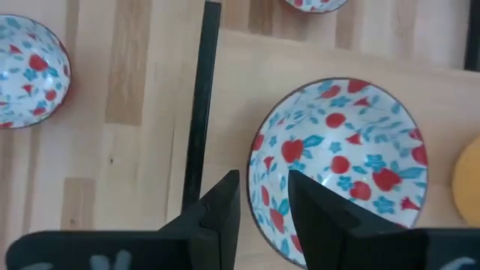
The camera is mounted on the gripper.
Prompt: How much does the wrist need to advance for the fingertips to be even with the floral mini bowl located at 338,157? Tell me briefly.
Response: About 0.078m, forward only.

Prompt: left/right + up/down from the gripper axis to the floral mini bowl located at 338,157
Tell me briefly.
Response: The gripper should go 0.066m right and 0.027m down.

